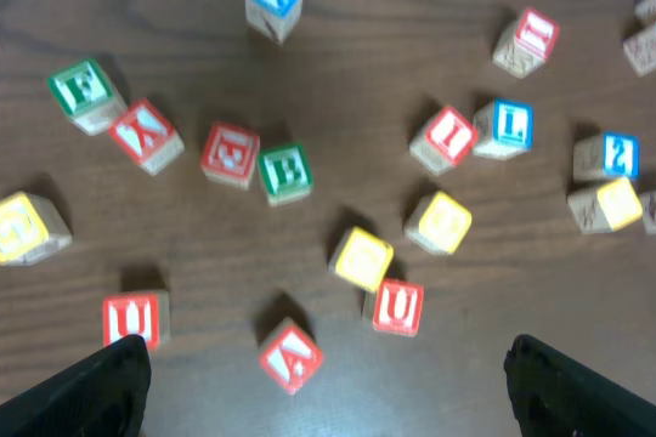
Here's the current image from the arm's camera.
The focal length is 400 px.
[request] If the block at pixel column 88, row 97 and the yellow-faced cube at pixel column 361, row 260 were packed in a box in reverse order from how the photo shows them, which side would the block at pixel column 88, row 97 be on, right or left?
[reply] right
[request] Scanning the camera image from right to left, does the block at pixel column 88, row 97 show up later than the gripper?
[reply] yes
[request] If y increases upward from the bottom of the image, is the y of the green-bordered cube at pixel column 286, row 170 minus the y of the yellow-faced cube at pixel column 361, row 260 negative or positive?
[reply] positive
